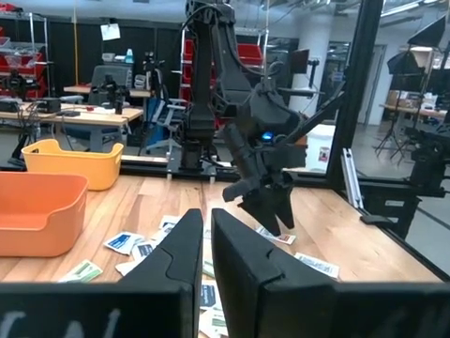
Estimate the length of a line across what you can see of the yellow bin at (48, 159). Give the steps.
True span ≈ 19.2 cm
Edges: (25, 161), (119, 168)
Span in the image = √((119 - 25)² + (168 - 161)²) = 94 px
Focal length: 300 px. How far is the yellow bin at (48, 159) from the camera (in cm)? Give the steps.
Distance = focal length × true span / span in the image = 300 × 19.2 / 94 = 61.3 cm
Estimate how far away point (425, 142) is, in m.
0.750
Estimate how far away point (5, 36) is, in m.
4.420
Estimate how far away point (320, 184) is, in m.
0.768
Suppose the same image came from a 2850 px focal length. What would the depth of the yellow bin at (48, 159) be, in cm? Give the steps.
Distance = focal length × true span / span in the image = 2850 × 19.2 / 94 = 582.1 cm
